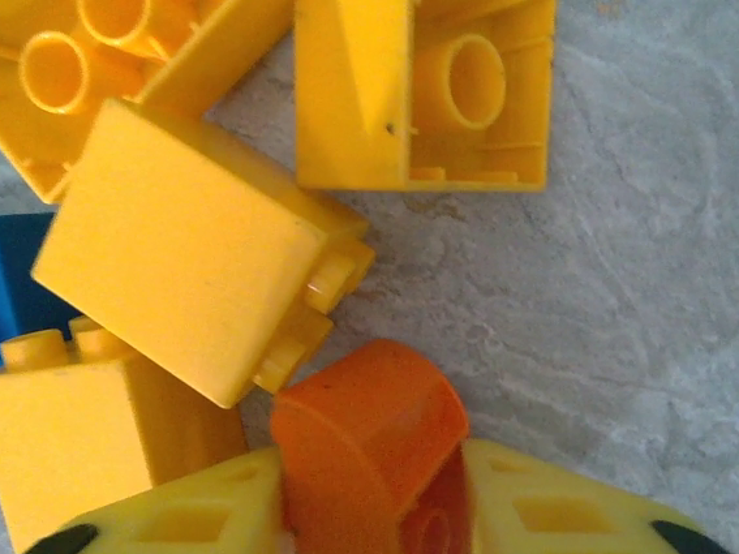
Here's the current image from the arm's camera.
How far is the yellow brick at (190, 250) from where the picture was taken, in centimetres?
Maybe 7.3 centimetres.
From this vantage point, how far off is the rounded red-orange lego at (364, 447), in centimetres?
Depth: 7.5 centimetres.
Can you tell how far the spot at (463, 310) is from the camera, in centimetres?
Looks like 9.9 centimetres.
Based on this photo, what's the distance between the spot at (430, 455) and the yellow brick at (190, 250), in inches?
Close to 2.0 inches.
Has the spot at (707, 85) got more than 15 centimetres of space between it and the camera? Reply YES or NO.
NO
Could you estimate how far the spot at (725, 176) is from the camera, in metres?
It's 0.087 metres away.
